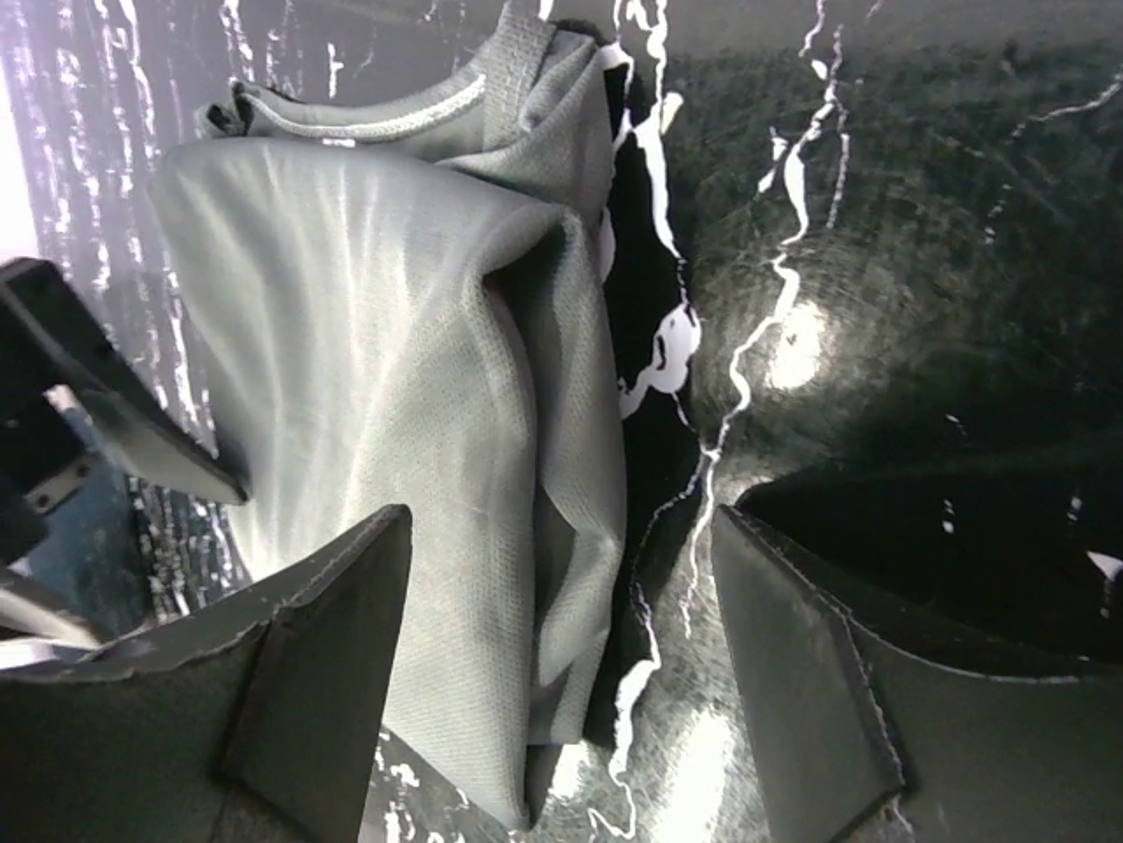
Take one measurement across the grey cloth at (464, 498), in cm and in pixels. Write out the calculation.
True size: about 19.0 cm
Edges: (369, 108), (526, 747)
Size in the image = sqrt((526 - 369)^2 + (747 - 108)^2) = 658 px
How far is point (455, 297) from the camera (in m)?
0.135
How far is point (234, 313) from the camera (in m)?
0.258
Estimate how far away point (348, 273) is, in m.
0.200
